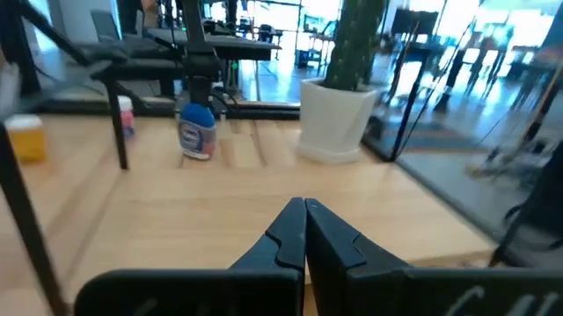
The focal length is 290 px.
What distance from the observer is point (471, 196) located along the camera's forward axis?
2026 mm

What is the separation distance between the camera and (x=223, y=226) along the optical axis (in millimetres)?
290

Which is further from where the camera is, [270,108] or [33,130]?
[270,108]

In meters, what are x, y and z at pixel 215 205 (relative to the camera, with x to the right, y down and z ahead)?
(-0.071, 0.050, 0.319)

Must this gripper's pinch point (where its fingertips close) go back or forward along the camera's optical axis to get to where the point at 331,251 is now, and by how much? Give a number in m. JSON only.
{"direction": "back", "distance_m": 0.041}

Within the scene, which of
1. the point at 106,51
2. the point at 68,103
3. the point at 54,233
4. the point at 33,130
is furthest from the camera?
the point at 106,51

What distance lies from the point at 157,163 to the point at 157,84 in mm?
680

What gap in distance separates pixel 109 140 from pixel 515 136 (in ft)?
10.964

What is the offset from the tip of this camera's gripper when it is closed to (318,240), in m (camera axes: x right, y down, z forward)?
(0.000, 0.004, -0.029)

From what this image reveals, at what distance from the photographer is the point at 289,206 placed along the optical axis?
9.7 centimetres

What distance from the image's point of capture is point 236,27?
1579 millimetres

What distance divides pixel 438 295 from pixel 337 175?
0.378 metres

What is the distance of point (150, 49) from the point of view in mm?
1084

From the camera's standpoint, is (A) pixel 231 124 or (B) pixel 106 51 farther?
(B) pixel 106 51

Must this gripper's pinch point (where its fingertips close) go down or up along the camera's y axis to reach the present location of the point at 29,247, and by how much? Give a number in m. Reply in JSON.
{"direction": "down", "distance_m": 0.033}

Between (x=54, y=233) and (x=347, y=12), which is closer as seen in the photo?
(x=54, y=233)

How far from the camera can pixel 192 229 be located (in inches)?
11.09

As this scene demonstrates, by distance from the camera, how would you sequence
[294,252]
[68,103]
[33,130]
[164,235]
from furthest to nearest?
[68,103]
[33,130]
[164,235]
[294,252]

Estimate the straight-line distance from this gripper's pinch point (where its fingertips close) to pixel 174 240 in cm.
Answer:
19.8

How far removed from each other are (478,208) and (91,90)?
2.209m

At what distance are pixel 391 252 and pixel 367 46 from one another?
1.157 feet

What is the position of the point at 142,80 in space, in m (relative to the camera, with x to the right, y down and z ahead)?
(-0.493, -0.291, 1.032)

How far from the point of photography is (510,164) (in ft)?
8.010

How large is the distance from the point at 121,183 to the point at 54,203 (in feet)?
0.362

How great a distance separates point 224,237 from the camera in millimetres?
276

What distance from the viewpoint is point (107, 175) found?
437mm

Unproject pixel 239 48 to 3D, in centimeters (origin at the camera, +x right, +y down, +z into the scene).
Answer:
(-16.3, -46.4, 118.2)
